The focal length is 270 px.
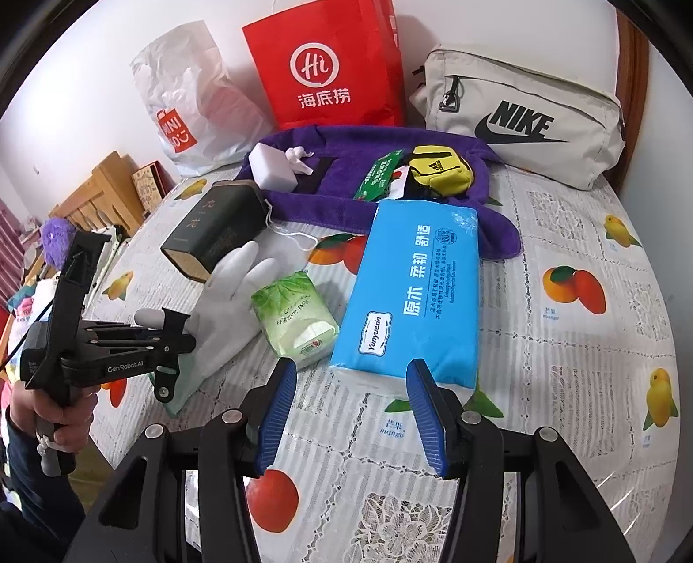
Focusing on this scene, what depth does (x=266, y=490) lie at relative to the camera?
0.153 metres

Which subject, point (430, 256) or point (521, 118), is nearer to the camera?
point (430, 256)

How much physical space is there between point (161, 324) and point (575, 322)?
0.391 m

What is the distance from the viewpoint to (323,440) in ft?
0.567

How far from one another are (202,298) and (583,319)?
0.369m

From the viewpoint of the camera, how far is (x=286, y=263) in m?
0.286

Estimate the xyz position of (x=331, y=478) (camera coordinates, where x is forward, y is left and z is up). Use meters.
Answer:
(0.155, 0.011, -0.138)

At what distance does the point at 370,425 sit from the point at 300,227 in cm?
23.3

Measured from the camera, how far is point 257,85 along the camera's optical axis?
1.543ft

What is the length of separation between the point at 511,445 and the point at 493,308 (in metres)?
0.171

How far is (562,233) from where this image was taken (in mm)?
242

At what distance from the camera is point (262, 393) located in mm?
86

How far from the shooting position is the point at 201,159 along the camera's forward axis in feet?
1.458

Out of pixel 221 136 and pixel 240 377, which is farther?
pixel 221 136

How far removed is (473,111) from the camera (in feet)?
1.002

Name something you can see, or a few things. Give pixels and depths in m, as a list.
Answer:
- large blue tissue pack (417, 287): 0.169 m
- Nike bag (523, 119): 0.270 m
- white block (271, 168): 0.319 m
- dark tin (218, 229): 0.263 m
- yellow pouch (439, 172): 0.295 m
- small green tissue pack (297, 318): 0.210 m

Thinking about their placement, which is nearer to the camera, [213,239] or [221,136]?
[213,239]

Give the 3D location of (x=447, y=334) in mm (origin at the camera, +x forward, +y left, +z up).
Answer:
(147, -58, -30)
